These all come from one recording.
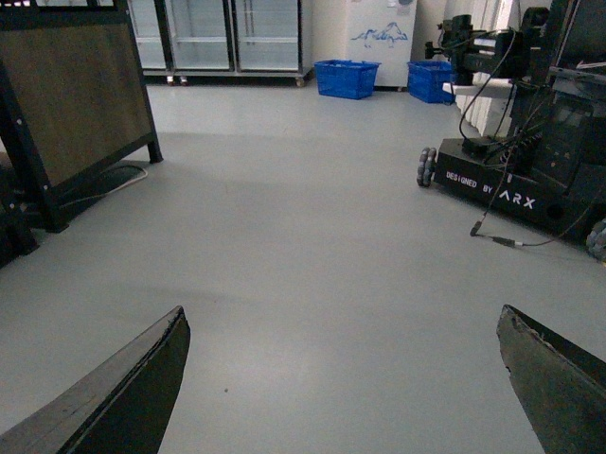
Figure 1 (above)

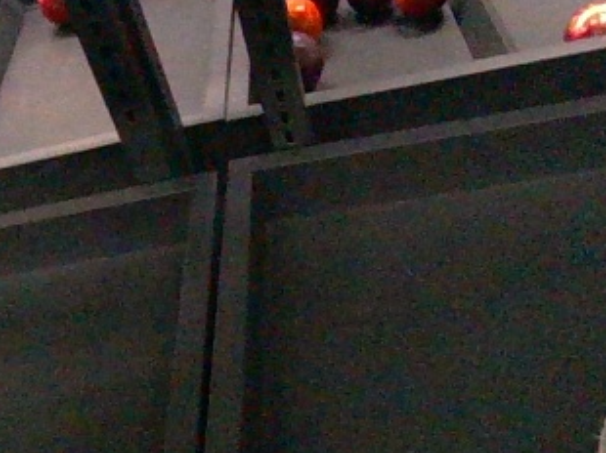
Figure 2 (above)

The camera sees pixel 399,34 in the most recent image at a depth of 103.5 centimeters.
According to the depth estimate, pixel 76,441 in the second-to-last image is 6.1 centimeters from the camera.
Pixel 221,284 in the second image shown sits 68.5 centimeters from the camera.
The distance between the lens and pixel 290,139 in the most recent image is 81.7 centimeters.
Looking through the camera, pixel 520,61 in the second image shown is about 81.2 centimeters away.
